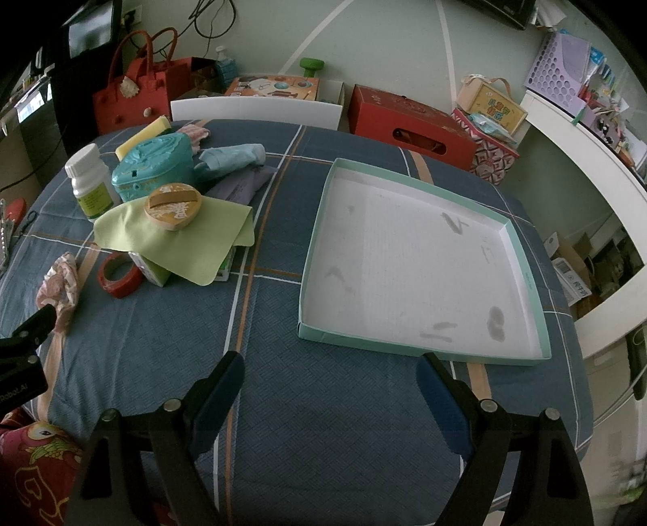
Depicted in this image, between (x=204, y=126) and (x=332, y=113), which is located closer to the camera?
(x=204, y=126)

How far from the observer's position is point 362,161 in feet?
1.188

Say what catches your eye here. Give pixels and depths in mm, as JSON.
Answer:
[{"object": "shallow mint-rimmed cardboard tray", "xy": [320, 247], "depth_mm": 248}]

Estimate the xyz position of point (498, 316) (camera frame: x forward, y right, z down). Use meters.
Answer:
(0.245, 0.203, 0.037)

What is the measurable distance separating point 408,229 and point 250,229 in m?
0.184

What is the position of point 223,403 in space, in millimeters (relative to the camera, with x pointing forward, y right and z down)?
(80, -39, 44)

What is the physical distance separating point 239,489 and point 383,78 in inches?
36.92

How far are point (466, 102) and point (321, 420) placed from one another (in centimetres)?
86.7

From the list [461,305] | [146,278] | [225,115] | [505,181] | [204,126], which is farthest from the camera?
[505,181]

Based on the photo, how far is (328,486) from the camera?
0.137 meters

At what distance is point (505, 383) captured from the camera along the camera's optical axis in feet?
0.661

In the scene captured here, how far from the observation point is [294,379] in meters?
0.179

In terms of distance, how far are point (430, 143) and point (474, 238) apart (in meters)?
0.356

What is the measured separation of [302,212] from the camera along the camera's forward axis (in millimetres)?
272

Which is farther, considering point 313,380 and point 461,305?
point 461,305

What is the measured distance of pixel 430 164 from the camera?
41.6 cm

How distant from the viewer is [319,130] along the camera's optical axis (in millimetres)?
410

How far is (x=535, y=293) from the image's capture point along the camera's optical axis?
0.243 meters
